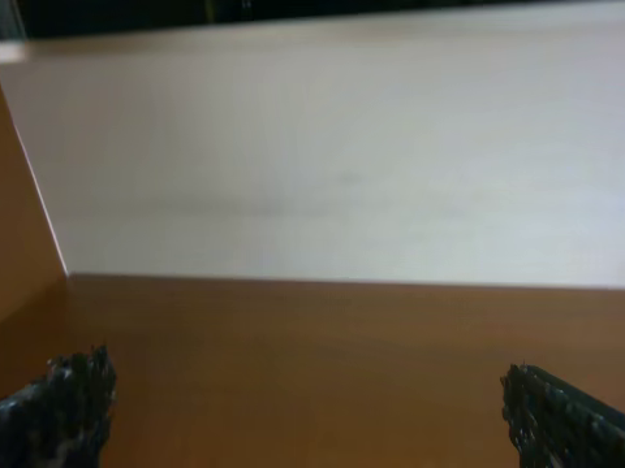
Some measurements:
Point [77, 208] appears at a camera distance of 0.722 meters.
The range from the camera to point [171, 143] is 0.650 meters.
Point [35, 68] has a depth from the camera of 0.636 meters.
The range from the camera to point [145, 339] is 0.577 meters.
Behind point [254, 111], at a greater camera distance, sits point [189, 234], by 0.097 meters.
